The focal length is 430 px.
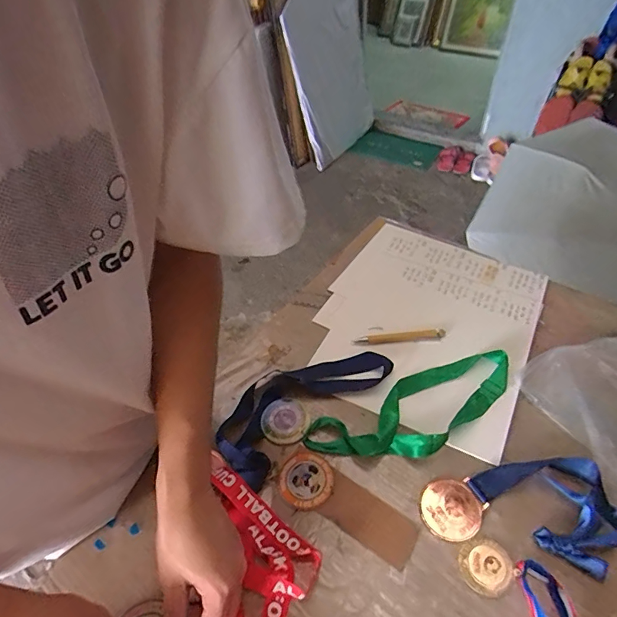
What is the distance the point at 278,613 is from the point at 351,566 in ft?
0.269

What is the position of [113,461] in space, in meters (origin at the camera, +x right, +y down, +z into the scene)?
(-0.190, 0.149, 0.425)

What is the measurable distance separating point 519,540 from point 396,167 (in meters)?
2.276

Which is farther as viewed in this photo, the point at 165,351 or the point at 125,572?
the point at 125,572

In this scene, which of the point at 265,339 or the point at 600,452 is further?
the point at 265,339

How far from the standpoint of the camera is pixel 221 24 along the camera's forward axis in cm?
23.8

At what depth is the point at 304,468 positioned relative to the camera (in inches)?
19.69

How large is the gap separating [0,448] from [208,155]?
250 millimetres

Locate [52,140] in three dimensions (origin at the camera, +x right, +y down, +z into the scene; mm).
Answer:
(-124, -82, 211)

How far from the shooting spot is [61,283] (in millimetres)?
249

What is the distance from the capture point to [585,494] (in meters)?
0.448

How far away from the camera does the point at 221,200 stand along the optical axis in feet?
1.013

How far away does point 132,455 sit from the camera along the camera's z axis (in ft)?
1.463

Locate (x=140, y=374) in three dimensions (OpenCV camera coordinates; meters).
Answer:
(-0.143, 0.056, 0.371)

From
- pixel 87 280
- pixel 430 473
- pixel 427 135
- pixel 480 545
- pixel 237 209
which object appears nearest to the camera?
pixel 87 280

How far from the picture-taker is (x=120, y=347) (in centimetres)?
32.3

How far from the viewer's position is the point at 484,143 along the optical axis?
7.822 feet

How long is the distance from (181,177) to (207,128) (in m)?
0.037

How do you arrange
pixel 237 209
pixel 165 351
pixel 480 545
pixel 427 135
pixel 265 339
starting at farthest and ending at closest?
pixel 427 135 → pixel 265 339 → pixel 480 545 → pixel 165 351 → pixel 237 209

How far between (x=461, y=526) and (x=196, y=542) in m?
0.261

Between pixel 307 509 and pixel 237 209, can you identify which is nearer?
pixel 237 209

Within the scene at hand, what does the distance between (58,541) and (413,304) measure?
544 mm

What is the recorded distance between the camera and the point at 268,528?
0.457m
